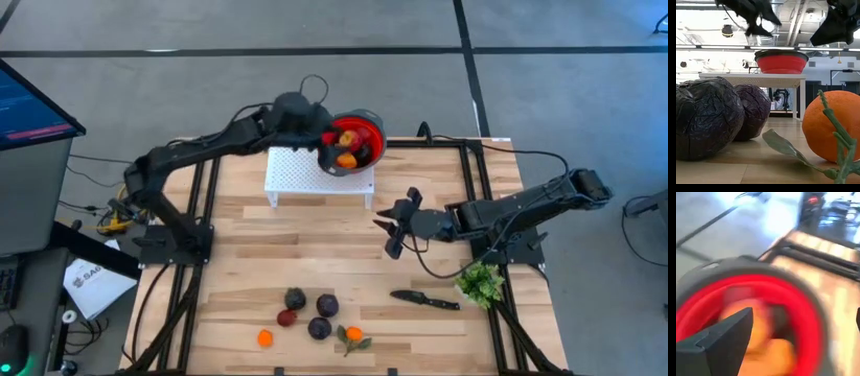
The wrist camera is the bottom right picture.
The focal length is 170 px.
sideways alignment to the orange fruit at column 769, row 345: left 1.7 inches
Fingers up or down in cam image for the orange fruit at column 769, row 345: down
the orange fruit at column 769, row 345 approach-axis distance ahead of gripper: 3.3 inches
